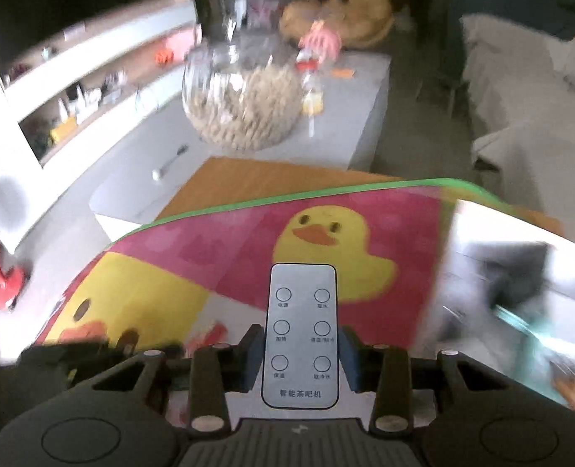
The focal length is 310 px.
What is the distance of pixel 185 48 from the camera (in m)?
2.217

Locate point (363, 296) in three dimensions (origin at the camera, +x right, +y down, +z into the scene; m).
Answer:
(0.069, 0.056, 0.273)

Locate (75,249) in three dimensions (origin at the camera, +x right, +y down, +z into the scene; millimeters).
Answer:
(-976, 54, 1192)

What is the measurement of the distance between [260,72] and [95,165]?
1.582 m

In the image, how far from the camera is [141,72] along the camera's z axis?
2112 mm

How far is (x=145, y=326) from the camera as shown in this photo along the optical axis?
0.891 feet

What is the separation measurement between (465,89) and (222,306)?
1.760m

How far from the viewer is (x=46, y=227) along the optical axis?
134.6cm

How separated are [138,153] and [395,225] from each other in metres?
0.736

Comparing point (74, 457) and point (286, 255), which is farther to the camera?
point (286, 255)

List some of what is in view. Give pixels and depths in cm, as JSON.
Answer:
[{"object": "white remote", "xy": [302, 331], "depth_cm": 12.0}]

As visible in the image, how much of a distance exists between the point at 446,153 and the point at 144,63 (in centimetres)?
231.0

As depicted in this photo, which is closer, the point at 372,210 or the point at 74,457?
the point at 74,457

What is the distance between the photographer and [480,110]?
1.044m

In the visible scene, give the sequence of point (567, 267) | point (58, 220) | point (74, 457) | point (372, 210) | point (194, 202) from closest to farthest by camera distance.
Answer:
1. point (74, 457)
2. point (567, 267)
3. point (372, 210)
4. point (194, 202)
5. point (58, 220)

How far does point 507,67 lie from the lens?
103.0 cm

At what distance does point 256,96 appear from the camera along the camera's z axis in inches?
24.26

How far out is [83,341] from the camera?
214 mm
